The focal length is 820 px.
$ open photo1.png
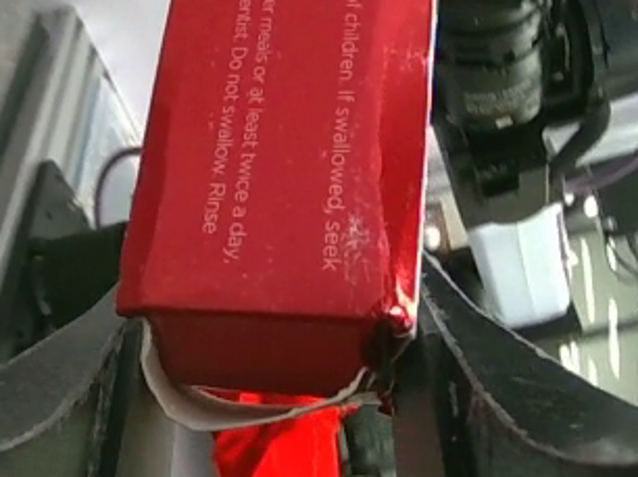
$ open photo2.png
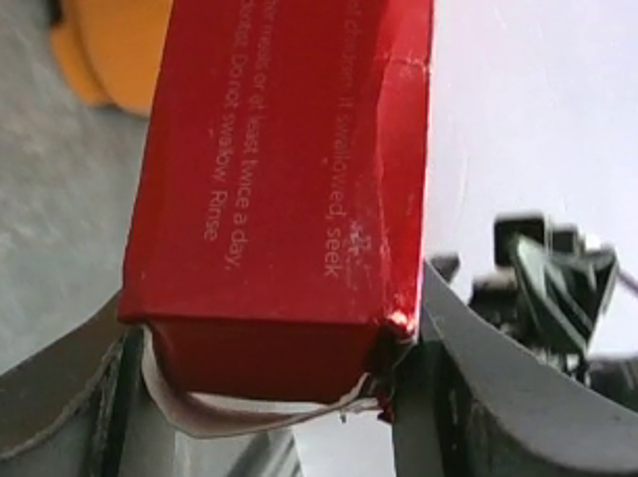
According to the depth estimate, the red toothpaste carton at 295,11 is 11.3 centimeters from the camera.
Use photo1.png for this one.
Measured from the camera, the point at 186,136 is 10.9 centimeters away.
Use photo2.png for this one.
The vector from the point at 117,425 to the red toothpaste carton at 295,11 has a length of 6.2 centimeters.
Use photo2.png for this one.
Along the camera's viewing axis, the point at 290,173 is 10.6 centimeters out.
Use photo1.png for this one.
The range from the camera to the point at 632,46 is 34.5 centimeters.
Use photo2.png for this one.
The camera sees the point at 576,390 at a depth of 8.5 centimeters.
